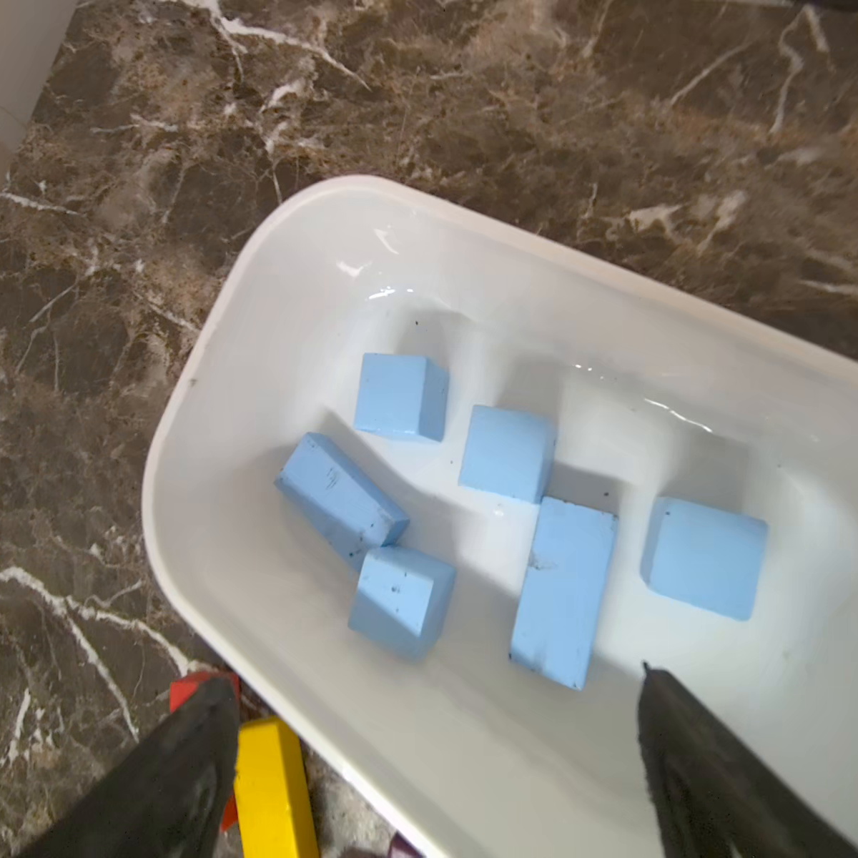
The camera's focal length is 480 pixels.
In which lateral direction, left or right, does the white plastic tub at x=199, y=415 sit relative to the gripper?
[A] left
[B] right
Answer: [A]
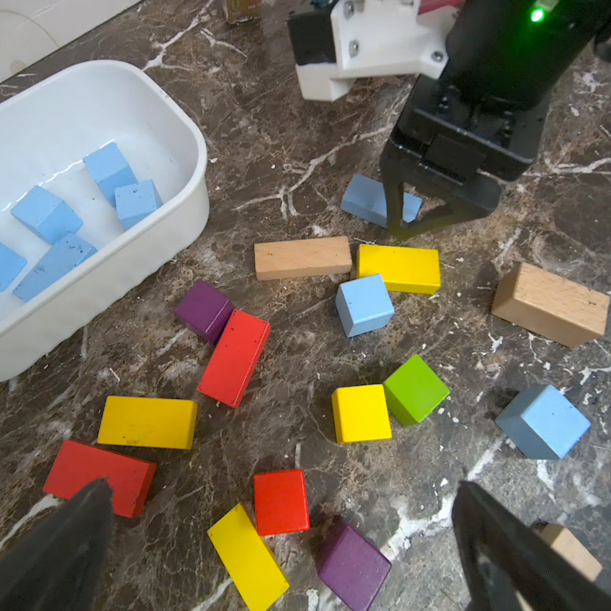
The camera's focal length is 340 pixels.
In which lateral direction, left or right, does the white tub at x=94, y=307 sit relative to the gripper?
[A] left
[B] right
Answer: [A]
